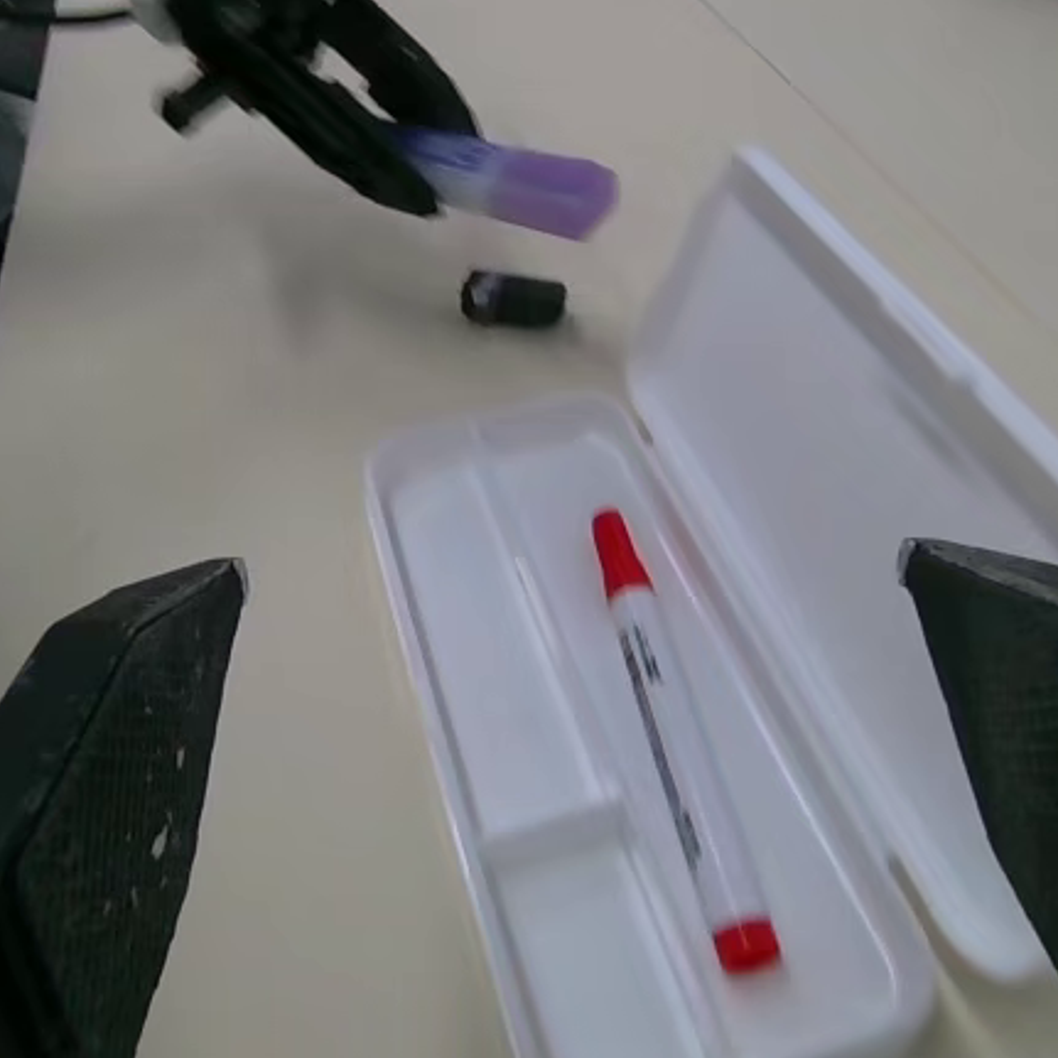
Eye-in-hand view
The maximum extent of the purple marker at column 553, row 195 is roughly 6.3 cm.
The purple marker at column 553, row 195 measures 2.1 cm across.
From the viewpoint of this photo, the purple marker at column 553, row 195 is 28.4 cm away.
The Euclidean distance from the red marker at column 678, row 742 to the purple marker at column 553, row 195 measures 15.7 cm.
